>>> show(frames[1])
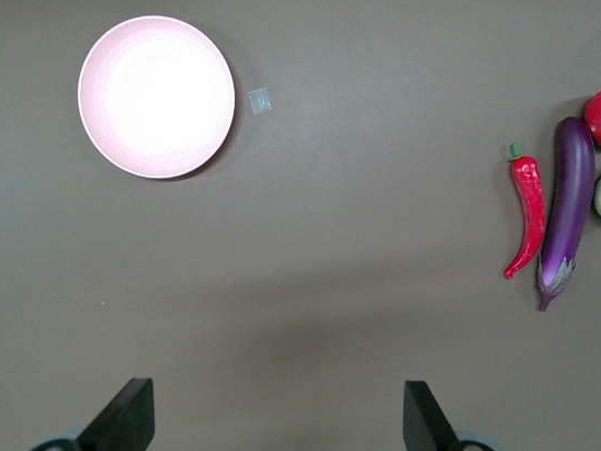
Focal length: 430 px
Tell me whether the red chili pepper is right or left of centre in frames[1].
right

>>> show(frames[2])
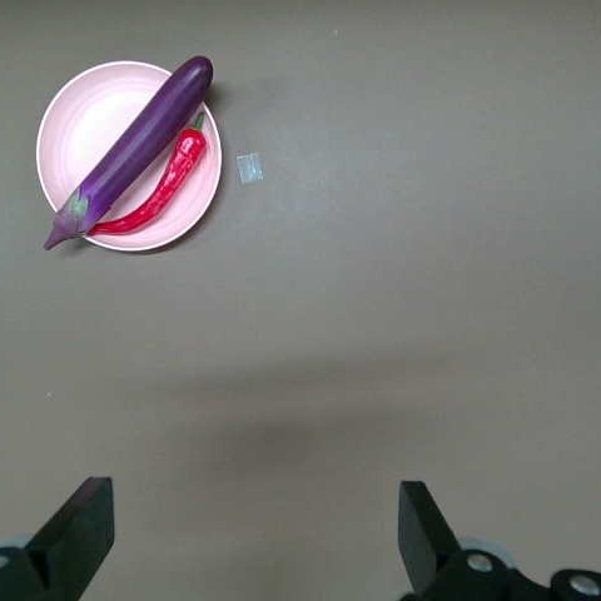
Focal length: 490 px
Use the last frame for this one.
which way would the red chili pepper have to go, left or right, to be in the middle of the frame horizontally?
right

